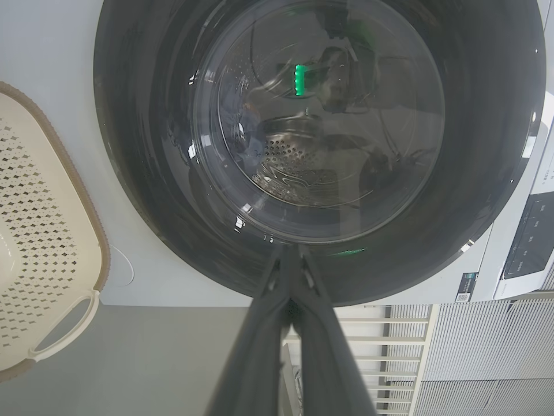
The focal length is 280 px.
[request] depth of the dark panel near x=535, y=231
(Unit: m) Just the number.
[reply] 0.353
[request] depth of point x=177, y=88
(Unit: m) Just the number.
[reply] 0.305
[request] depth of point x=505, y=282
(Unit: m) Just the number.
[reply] 0.398
